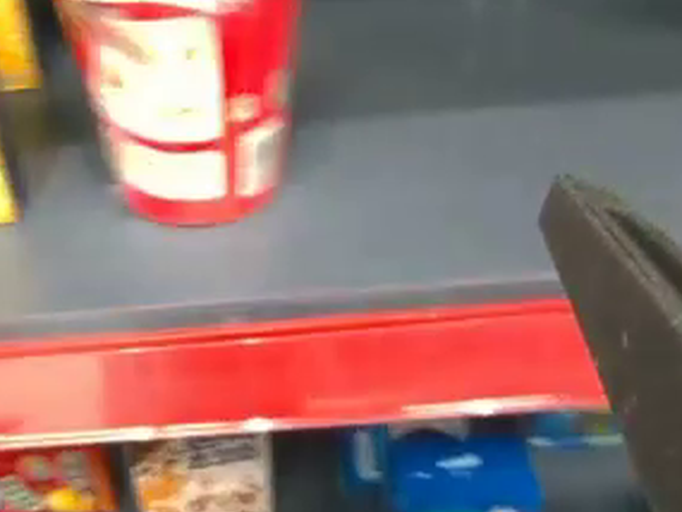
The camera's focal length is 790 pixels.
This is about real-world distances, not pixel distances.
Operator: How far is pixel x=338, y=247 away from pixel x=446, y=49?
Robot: 18.5 cm
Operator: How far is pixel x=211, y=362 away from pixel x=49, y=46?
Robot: 26.6 cm
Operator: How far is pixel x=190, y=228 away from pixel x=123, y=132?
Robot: 4.8 cm
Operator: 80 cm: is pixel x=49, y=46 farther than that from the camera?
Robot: No
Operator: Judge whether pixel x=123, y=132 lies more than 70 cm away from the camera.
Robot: No
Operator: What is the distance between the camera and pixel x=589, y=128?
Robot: 38.7 cm
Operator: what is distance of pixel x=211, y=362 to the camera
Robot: 27.5 cm
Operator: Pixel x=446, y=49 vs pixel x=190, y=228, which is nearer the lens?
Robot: Pixel x=190, y=228
